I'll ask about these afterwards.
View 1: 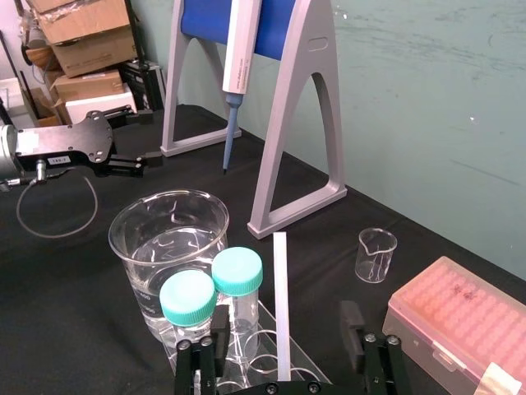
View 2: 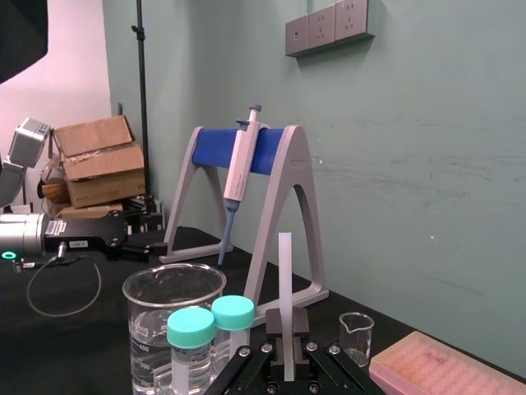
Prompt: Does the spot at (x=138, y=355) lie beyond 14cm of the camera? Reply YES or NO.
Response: YES

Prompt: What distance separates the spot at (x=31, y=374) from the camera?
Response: 34cm

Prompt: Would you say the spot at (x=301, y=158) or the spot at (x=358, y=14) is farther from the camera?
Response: The spot at (x=358, y=14)

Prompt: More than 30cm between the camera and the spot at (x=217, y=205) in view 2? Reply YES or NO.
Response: YES

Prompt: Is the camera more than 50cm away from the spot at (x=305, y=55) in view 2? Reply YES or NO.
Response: YES

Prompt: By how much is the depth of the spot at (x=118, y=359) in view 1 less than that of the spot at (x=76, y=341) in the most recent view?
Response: 11cm

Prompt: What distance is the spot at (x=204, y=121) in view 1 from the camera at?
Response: 73cm

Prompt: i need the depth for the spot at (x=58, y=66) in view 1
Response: 184cm

